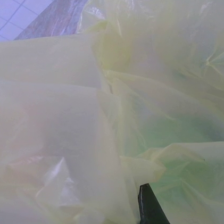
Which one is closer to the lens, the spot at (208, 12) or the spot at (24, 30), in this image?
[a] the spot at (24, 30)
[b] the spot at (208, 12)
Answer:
[b]
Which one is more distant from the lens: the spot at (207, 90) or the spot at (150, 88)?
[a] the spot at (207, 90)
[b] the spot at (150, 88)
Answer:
[b]
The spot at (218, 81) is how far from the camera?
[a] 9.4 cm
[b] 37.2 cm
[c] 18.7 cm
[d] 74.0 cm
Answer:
[c]
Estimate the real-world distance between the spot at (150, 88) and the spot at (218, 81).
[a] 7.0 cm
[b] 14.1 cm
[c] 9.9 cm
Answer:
[a]
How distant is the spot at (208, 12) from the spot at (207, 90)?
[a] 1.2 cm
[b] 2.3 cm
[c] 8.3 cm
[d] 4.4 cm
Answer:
[c]
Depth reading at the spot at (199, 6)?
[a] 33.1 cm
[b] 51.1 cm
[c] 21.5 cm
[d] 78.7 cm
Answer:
[c]
